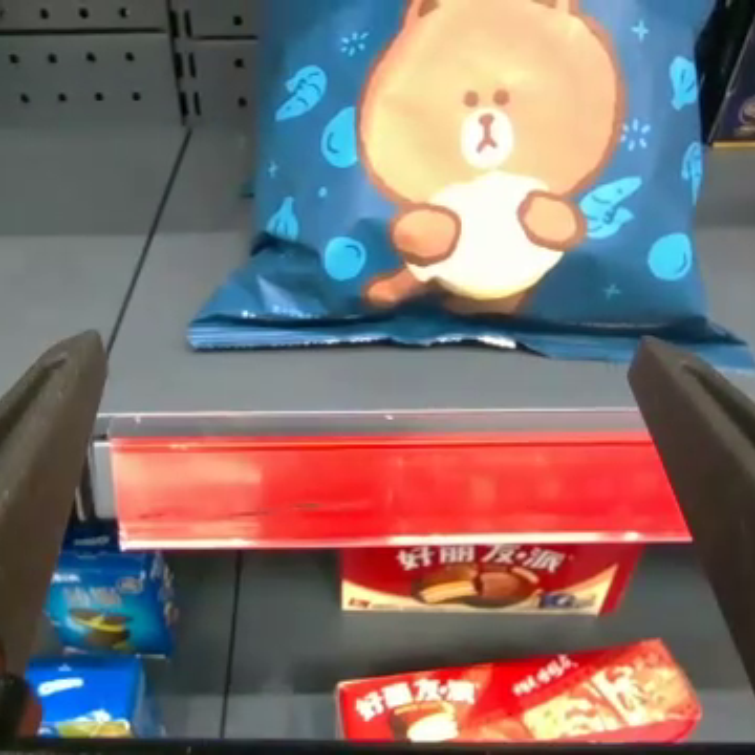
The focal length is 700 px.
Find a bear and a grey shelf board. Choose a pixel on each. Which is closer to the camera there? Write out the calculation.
Bear: pixel (491, 101), depth ≈ 21.3 cm
Grey shelf board: pixel (311, 646), depth ≈ 57.2 cm
Depths: 21.3 < 57.2
Answer: bear
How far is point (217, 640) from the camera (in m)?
0.58
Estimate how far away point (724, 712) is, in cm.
53.4
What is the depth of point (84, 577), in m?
0.50
